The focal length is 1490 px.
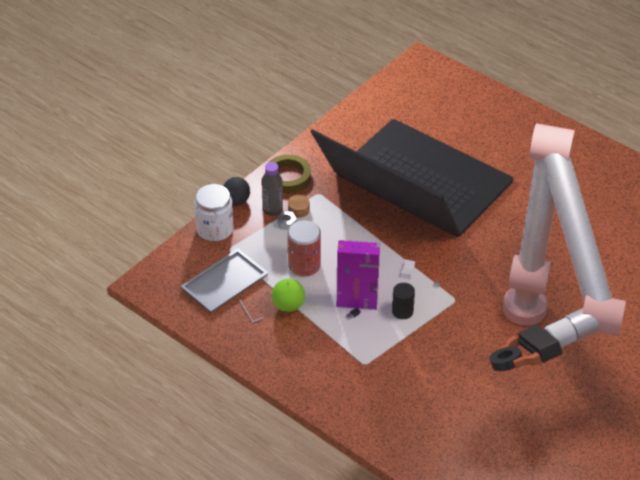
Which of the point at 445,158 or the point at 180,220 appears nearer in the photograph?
the point at 445,158

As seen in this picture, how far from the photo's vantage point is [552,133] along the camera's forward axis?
2.99m

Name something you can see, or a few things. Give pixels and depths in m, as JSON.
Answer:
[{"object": "ball", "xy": [238, 190], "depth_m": 3.438}]

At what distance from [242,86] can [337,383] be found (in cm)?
206.2

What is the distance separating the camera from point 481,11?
5.28 m

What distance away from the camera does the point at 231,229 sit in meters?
3.41

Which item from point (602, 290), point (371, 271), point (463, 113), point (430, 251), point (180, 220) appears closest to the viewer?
point (602, 290)

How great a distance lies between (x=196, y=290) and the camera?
329.1 centimetres

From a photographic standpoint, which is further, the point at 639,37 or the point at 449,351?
the point at 639,37

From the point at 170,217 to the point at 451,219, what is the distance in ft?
4.74

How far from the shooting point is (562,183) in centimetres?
297.4

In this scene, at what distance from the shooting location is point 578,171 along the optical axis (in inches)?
140.48

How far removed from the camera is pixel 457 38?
517.0cm

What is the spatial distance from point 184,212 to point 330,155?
121.8 centimetres

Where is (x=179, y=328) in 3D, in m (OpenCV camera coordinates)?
(-0.303, 0.191, 3.221)

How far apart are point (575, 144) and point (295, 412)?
106.0 centimetres

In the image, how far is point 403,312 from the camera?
321.9cm

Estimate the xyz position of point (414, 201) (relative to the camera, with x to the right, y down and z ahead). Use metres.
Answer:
(0.213, -0.087, 3.362)
